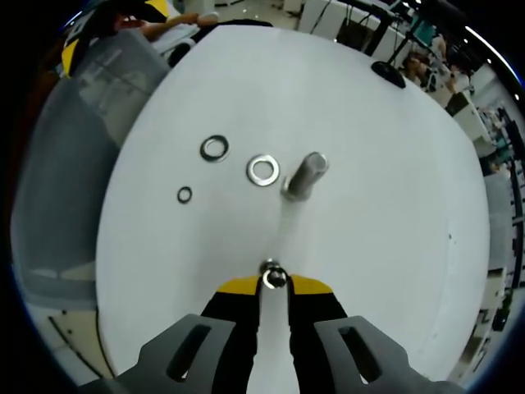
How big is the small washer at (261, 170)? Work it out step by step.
Physical span ≈ 3.4 cm
Endpoints: (247, 170), (279, 170)
Span in pixels = 279 - 247 = 32 px
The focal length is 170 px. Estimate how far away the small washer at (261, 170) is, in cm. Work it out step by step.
Distance = focal length * physical span / span in pixels = 170 * 3.4 / 32 = 18.1 cm
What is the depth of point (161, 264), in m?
0.151
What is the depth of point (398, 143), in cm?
22.1
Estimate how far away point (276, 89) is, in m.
0.218
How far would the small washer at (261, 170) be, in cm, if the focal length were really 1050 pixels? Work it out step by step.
Distance = focal length * physical span / span in pixels = 1050 * 3.4 / 32 = 111.6 cm
